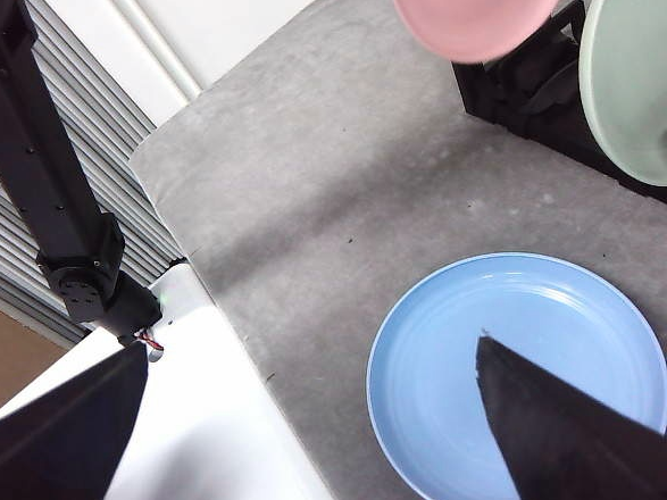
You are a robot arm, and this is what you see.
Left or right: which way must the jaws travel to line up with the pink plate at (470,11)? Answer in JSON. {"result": "right"}
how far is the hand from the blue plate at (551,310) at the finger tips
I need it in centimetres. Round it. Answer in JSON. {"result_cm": 32}
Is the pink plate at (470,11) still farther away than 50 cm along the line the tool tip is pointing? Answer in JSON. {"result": false}
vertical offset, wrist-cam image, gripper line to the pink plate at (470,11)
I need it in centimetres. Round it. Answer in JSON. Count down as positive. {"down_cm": -9}
